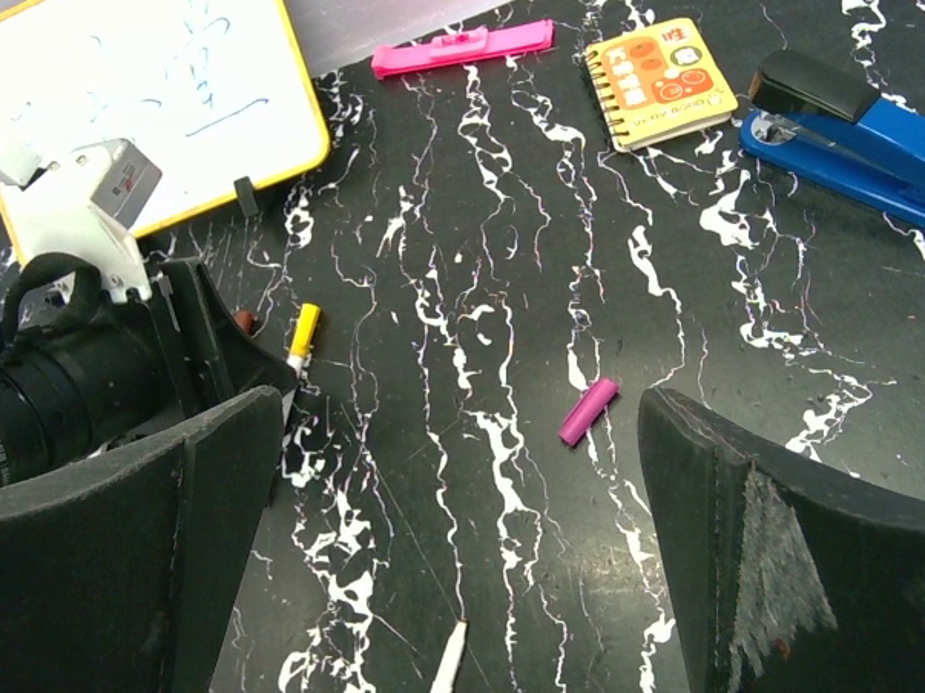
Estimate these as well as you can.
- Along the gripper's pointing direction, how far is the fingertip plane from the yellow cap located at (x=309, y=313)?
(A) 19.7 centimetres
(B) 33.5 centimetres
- A
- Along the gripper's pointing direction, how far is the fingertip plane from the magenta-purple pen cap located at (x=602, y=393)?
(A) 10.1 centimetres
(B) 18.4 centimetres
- A
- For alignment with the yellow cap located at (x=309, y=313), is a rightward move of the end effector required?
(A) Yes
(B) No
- B
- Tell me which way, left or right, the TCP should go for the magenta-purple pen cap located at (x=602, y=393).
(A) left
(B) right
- B
